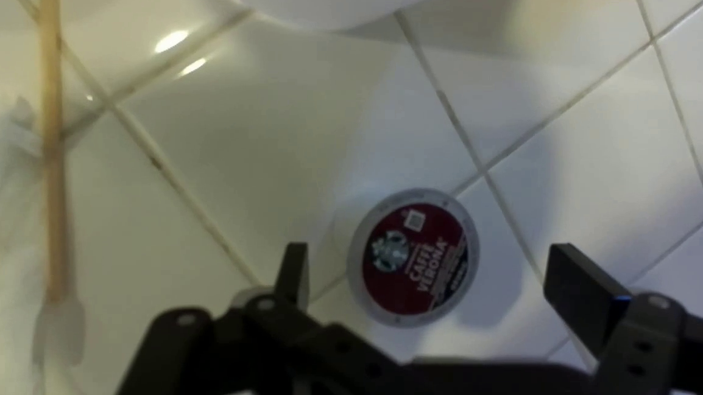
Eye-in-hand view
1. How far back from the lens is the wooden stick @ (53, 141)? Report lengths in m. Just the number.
0.154
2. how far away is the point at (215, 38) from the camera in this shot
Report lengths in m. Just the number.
0.164
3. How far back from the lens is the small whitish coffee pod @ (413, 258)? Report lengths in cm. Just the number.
15.5
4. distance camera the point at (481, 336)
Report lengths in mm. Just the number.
228
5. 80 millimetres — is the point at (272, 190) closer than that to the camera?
No
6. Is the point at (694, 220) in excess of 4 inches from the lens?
Yes
